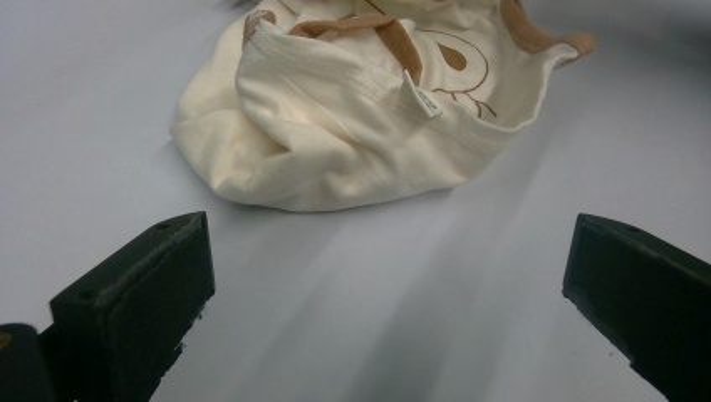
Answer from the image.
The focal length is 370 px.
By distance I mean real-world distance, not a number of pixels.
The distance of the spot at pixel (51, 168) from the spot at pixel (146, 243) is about 5 in.
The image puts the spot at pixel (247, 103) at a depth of 5 in.
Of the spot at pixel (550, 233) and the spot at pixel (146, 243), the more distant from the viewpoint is the spot at pixel (550, 233).
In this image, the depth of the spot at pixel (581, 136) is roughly 8 in.
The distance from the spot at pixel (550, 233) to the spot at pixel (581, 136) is 3 in.
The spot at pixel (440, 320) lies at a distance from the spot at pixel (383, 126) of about 3 in.
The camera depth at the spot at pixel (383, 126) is 5 in.
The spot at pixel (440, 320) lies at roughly 5 in from the camera.
